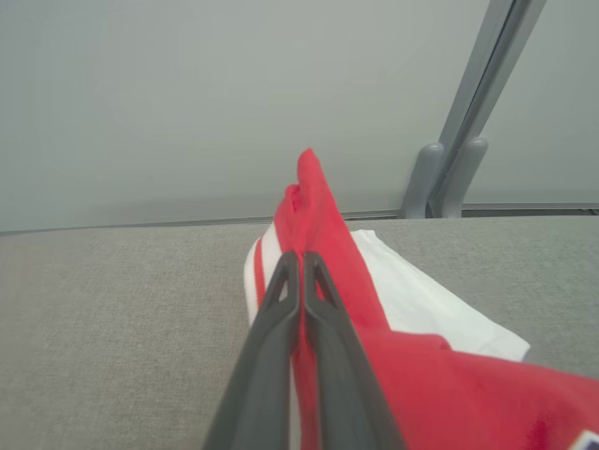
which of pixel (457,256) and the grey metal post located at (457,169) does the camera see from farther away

grey metal post located at (457,169)

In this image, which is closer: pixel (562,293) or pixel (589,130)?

pixel (562,293)

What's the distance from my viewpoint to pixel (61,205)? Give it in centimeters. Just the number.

57.2

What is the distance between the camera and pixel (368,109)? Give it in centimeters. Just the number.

43.6

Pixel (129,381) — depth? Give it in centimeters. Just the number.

17.6

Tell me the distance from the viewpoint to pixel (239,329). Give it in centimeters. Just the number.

19.4

